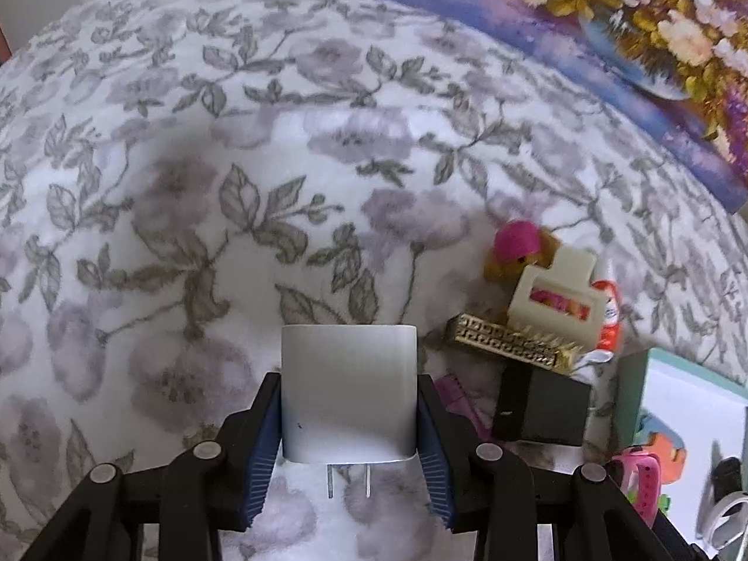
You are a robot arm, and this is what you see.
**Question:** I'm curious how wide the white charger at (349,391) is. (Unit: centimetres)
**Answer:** Just about 3.9 cm.

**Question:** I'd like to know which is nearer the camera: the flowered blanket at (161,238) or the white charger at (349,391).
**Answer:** The white charger is nearer the lens.

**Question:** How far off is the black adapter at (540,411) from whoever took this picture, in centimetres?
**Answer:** Around 15.7 cm.

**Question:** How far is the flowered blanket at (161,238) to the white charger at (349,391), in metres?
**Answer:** Straight line: 0.165 m.

